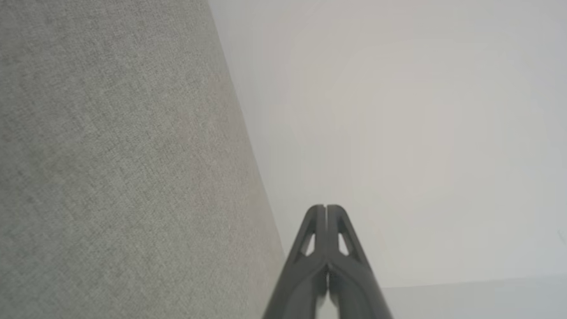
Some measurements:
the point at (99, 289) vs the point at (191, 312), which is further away point at (191, 312)
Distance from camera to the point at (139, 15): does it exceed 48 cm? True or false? False
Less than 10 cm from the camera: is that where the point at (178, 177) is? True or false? False
